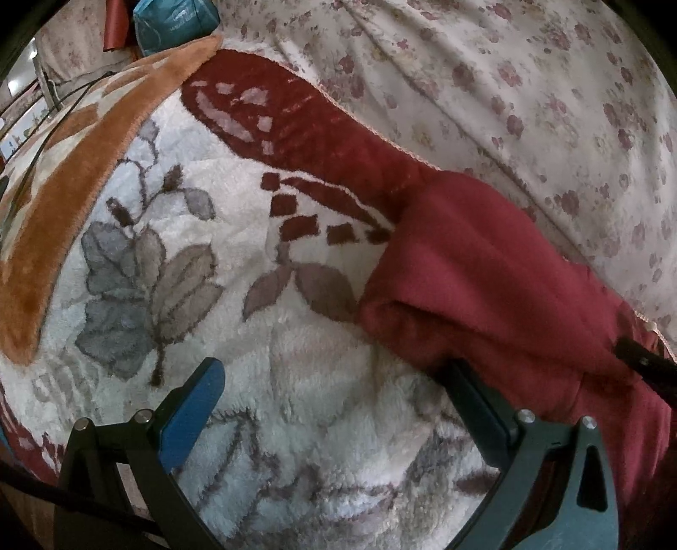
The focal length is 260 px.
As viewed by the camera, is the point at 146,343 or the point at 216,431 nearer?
the point at 216,431

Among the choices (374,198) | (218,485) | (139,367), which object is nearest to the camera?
(218,485)

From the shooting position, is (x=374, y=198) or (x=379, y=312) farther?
(x=374, y=198)

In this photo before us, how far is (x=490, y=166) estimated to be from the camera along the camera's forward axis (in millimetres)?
208

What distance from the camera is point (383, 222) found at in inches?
7.70

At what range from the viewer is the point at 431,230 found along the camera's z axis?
0.377 ft

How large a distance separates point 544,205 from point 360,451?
0.894 ft

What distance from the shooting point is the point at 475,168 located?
21.9 cm

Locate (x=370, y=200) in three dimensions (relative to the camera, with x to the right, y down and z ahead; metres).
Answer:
(0.030, -0.070, 0.211)

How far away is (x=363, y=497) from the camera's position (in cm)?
7.8

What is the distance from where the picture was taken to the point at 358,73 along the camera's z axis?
221 mm

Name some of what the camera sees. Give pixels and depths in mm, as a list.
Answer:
- blanket (296, 360): 128 mm
- sleeve (487, 288): 104 mm

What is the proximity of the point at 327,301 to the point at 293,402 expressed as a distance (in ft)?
0.199

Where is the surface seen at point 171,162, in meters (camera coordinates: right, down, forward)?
(-0.122, -0.091, 0.151)

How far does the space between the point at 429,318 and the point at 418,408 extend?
0.132 feet

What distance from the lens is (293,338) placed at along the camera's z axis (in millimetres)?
136

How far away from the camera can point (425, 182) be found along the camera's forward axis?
8.88 inches

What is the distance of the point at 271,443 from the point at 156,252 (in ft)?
0.491
